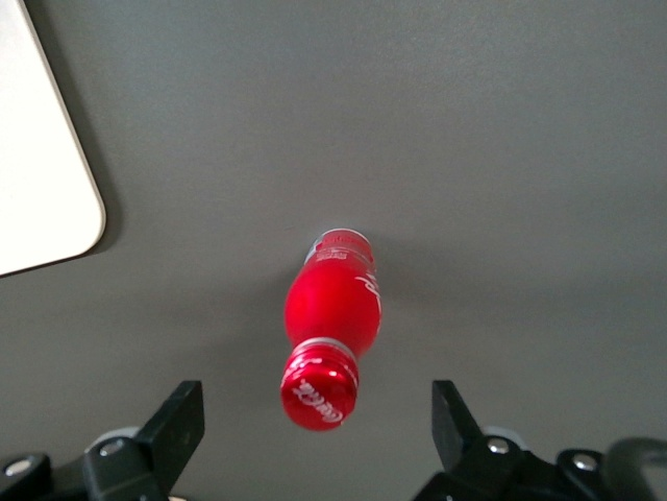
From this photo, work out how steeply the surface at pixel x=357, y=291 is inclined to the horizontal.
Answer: Roughly 70 degrees
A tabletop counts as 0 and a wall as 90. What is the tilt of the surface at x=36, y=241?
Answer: Roughly 1 degree
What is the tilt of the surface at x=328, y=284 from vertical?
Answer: Roughly 18 degrees
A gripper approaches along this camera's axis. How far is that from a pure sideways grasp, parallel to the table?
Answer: Roughly 77 degrees
